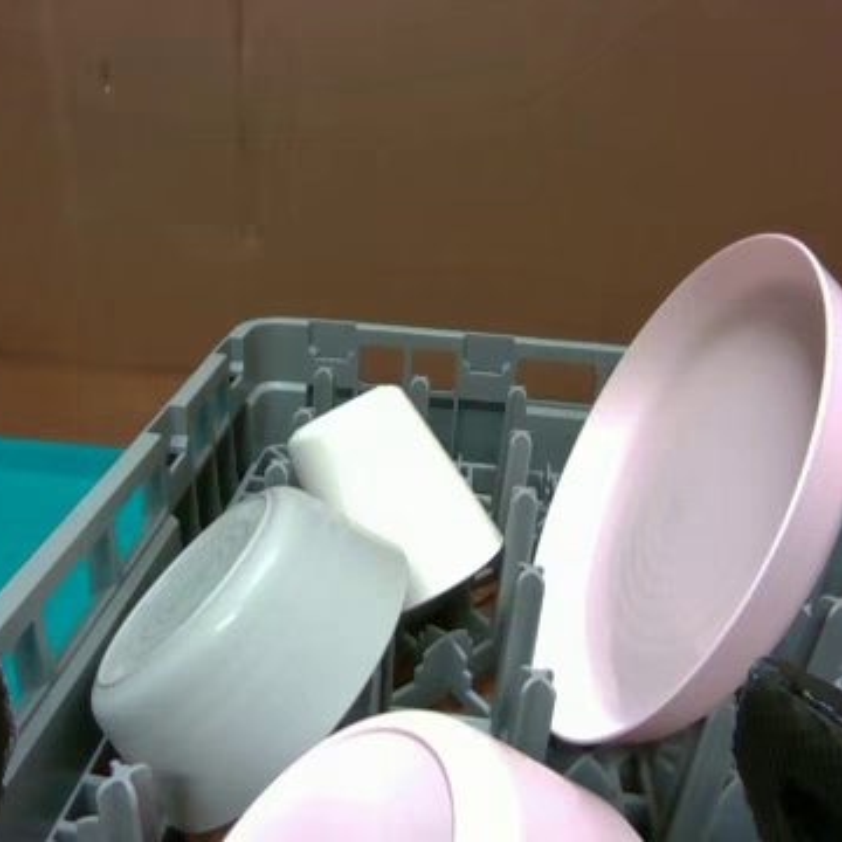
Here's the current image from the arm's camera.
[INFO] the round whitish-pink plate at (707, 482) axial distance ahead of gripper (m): 0.17
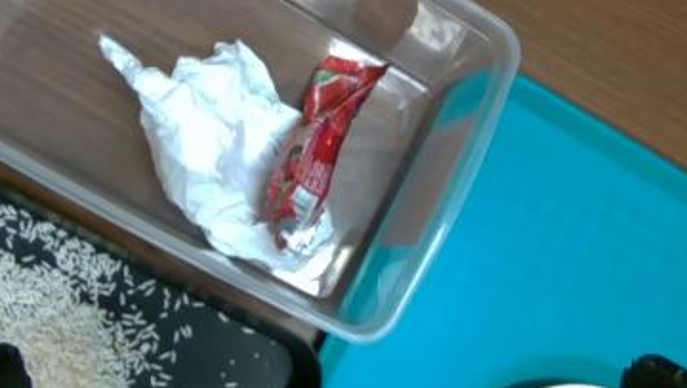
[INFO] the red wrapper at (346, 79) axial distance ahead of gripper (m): 0.30
